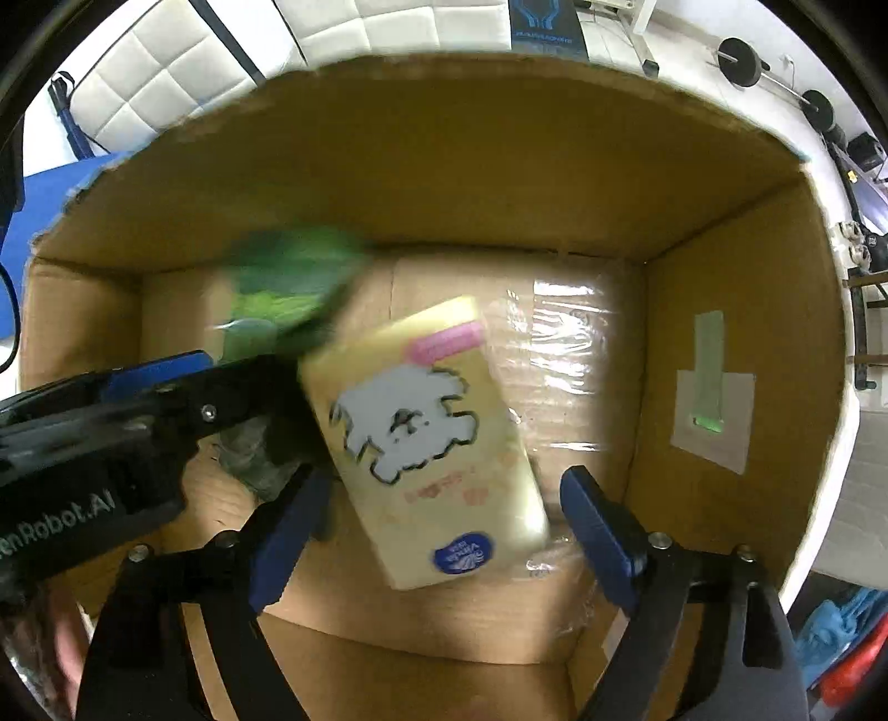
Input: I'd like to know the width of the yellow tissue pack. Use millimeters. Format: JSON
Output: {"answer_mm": 64}
